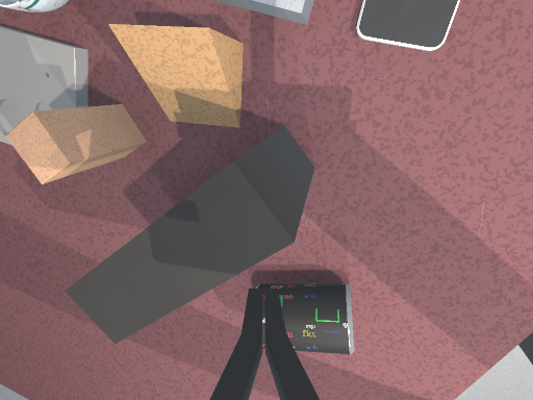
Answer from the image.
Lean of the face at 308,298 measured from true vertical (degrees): 20
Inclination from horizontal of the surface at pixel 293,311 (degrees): 46
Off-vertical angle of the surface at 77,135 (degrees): 0
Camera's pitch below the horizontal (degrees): 66
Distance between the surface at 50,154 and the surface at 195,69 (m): 0.142
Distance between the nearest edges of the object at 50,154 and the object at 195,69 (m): 0.041
